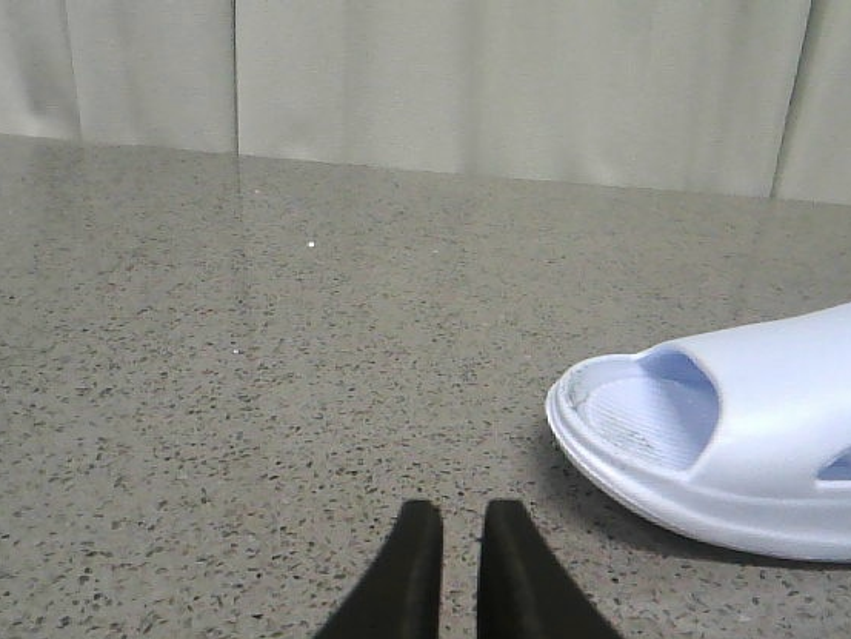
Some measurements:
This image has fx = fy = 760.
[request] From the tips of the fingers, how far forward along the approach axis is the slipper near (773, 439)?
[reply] 3.9 inches
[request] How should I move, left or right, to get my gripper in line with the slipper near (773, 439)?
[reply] right
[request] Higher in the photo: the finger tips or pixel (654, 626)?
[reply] the finger tips
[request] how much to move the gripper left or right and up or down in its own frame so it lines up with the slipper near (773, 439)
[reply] right 3.6 inches and down 1.3 inches
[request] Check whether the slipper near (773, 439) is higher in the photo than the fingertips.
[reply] yes
